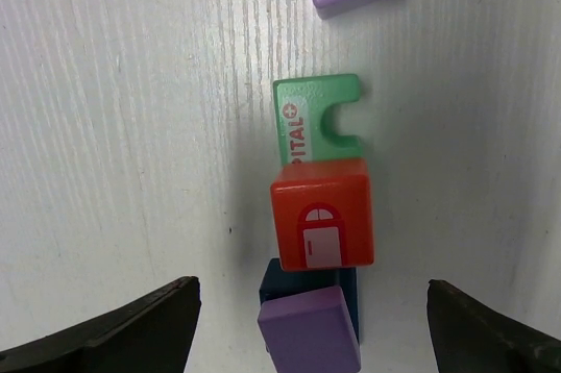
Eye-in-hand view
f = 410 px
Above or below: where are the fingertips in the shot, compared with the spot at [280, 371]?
above
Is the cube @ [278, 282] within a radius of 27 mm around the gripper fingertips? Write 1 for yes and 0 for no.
1
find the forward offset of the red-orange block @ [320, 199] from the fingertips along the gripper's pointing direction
about 6 mm
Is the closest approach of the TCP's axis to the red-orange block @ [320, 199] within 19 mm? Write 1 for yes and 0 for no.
0
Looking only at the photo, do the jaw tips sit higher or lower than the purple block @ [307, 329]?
higher
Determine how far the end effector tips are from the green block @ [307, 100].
about 66 mm
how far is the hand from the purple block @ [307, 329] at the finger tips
about 16 mm
